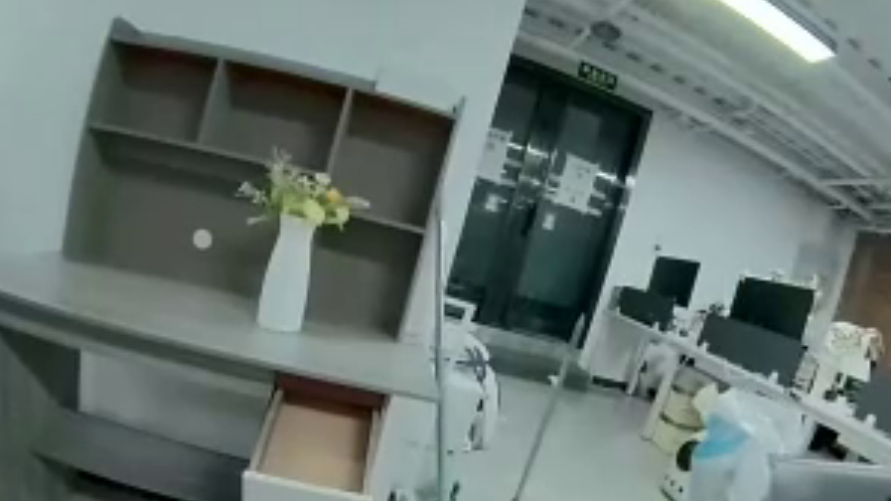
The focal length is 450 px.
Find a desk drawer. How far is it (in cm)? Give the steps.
Location: (317, 445)
Opposite edges: (257, 444), (371, 466)
Size in pixels = √((371 − 257)² + (466 − 444)²) = 116 px
Real size ≈ 20.8 cm
Depth = focal length × real size / size in pixels = 450 × 20.8 / 116 = 80.7 cm
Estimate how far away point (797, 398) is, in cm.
185.0
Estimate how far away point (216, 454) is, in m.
1.062
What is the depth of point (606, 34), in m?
2.503
